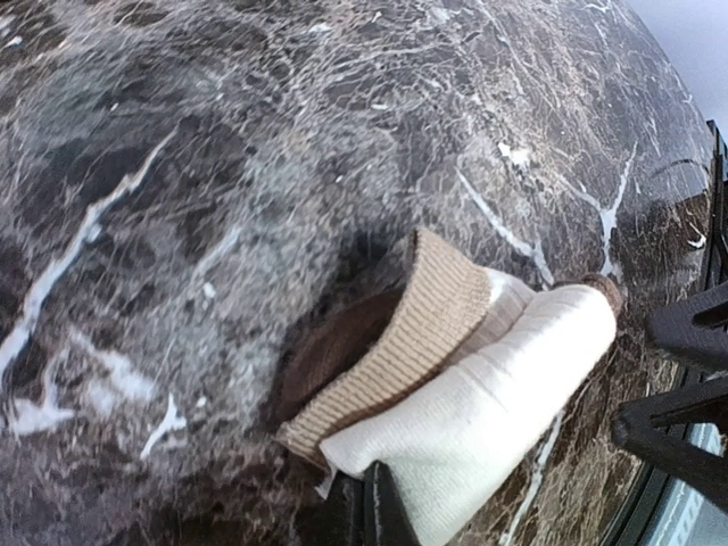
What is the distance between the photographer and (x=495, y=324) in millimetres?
97

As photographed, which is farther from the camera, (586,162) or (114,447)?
(586,162)

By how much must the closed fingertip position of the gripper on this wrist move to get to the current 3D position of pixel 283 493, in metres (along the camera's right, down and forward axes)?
(-0.021, 0.006, 0.002)

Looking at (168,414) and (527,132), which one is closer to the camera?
(168,414)

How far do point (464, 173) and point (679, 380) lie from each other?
0.199m

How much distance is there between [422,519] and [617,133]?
0.243 m

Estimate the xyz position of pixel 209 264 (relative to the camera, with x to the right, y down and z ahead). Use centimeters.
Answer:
(-3.8, -0.3, 9.8)

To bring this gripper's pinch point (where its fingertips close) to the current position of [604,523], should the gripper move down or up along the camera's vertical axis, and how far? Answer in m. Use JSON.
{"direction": "down", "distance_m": 0.069}

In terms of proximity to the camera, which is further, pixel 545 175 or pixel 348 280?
pixel 545 175

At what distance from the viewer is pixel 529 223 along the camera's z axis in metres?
0.145

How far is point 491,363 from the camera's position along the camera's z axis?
0.086m

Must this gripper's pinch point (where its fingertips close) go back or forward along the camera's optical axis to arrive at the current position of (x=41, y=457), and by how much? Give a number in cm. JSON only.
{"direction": "back", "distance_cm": 2.1}

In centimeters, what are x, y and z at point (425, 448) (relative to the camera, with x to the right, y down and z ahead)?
(1.6, 4.0, 8.3)

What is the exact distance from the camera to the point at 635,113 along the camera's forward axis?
0.735 ft

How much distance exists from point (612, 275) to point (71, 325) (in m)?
0.216

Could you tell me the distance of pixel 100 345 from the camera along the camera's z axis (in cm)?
8.3

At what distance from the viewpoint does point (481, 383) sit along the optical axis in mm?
85

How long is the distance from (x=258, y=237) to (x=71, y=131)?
0.219ft

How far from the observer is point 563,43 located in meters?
0.201

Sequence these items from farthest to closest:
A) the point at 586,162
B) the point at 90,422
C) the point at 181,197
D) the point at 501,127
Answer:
the point at 586,162 → the point at 501,127 → the point at 181,197 → the point at 90,422

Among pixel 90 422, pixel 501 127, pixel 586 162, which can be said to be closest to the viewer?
pixel 90 422

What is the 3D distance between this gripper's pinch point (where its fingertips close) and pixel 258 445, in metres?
0.028

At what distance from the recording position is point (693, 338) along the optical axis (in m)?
0.082

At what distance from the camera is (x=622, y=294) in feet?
0.541

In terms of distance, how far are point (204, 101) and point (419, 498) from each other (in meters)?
0.126

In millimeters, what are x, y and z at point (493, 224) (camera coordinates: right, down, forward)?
(51, -18, 137)
